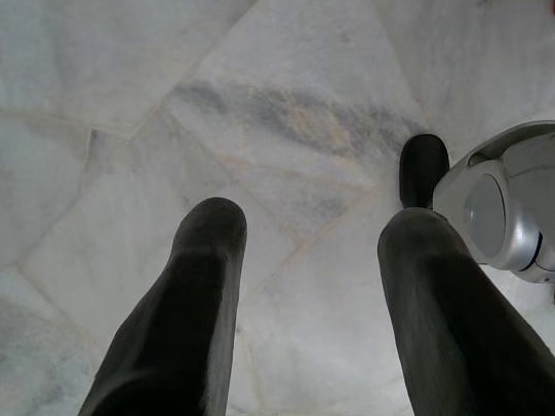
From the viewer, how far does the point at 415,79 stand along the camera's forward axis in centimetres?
59.3

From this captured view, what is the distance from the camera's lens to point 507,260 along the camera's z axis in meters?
0.274

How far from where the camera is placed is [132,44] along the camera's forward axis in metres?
0.641

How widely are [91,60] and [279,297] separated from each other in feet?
1.573

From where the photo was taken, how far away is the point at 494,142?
317mm

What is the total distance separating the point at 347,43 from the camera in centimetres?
59.9

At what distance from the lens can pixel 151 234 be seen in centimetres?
67.6

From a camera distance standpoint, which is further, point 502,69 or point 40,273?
point 40,273

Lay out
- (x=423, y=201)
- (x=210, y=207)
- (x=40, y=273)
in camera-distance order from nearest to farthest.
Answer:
(x=210, y=207) → (x=423, y=201) → (x=40, y=273)

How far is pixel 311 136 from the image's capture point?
2.042 feet

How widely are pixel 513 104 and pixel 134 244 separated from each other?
2.026 ft

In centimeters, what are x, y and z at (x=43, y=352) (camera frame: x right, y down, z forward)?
(-41.6, 25.8, 73.0)

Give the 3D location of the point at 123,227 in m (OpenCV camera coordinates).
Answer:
(-0.254, 0.033, 0.681)

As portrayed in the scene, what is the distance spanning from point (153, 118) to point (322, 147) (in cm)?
27.0

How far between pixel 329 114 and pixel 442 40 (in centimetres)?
18.8

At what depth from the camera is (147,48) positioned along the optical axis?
639 millimetres

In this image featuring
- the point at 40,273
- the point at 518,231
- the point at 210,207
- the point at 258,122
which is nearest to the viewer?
the point at 210,207

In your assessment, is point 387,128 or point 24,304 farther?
point 24,304

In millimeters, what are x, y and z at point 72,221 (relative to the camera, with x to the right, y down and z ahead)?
(-344, 23, 692)

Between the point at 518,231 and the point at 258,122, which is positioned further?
the point at 258,122

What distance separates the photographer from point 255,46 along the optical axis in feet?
2.021

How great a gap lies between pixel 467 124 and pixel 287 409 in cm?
53.3
